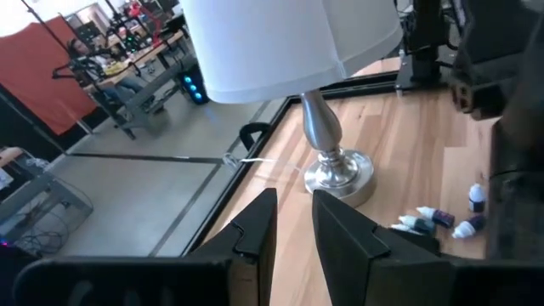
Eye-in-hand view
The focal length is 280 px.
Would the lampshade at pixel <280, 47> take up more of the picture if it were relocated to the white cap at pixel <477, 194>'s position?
No.
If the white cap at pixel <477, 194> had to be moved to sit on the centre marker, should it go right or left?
Left.
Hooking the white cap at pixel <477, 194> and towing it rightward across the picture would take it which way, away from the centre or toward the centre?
Away from the centre.
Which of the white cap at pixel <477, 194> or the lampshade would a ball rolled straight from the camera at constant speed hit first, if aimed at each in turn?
The lampshade.
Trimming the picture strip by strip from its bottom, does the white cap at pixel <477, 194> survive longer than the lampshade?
No.
